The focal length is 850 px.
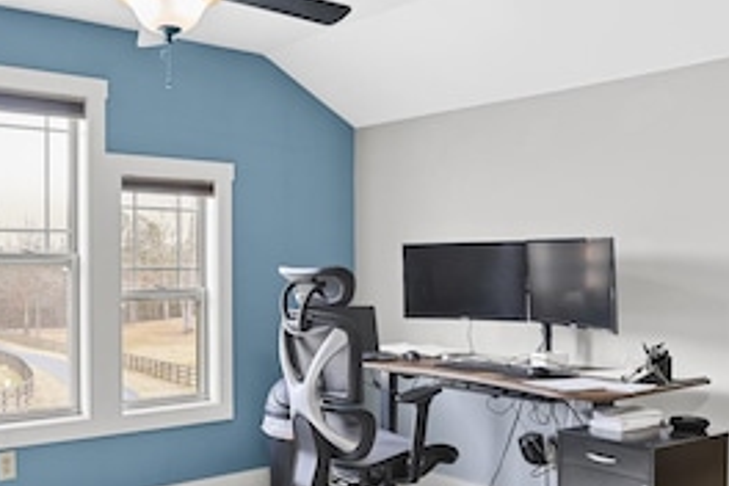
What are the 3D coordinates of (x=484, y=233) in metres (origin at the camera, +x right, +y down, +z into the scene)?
(0.64, -0.05, 4.85)

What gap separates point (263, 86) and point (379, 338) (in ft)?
5.65

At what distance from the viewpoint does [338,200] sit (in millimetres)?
5500

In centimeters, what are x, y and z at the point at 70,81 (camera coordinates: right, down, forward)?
(-150, -82, 421)

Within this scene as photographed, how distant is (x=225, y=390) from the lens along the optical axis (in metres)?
4.82

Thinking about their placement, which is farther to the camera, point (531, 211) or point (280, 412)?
point (531, 211)

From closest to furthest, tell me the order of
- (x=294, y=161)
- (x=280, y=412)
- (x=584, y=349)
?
(x=280, y=412), (x=584, y=349), (x=294, y=161)

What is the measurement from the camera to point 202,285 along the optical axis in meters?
4.86

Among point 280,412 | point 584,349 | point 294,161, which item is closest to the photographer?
point 280,412

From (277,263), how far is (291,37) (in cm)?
131

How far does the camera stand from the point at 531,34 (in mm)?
4181

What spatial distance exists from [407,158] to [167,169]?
4.93ft

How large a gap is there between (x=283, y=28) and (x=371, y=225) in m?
1.46

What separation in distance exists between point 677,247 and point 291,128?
233 centimetres

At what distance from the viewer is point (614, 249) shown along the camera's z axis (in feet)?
13.5

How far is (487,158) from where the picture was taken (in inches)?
191

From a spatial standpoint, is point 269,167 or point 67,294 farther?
point 269,167

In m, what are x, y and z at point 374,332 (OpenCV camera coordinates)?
(0.04, 0.55, 5.19)

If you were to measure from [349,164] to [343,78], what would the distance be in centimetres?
67

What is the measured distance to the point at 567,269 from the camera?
413cm

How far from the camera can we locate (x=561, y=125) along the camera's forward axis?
178 inches

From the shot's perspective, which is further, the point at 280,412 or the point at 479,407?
the point at 479,407

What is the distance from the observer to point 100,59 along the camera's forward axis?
434cm
